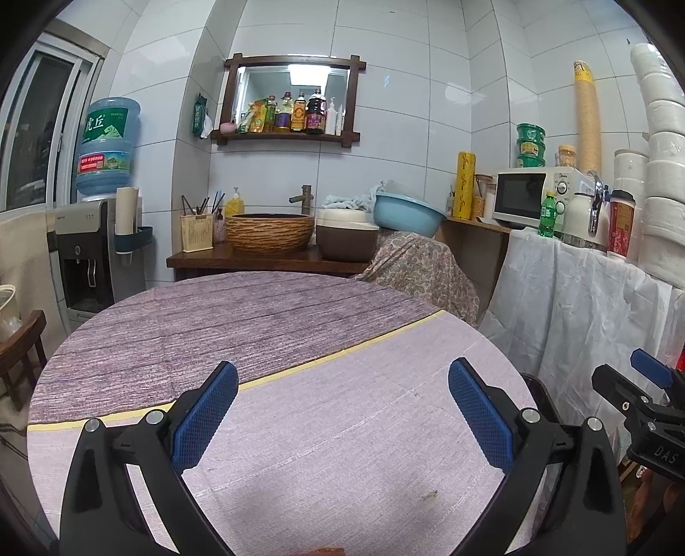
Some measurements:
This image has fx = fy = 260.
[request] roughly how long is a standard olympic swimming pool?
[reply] 50 metres
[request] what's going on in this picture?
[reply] two dark gripper arms with blue pads reach over a big round table in a tiled room with a washbasin, a mirror, a water dispenser and a microwave.
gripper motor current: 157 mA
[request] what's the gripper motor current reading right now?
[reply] the gripper motor current is 157 mA.
[request] If you stretched a string from pixel [422, 450] straight to pixel [419, 187], how long would it be? I need it in centimeters. A rough figure will do. Number only.
[reply] 138
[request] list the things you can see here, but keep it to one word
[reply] table
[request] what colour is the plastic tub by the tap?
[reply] light blue
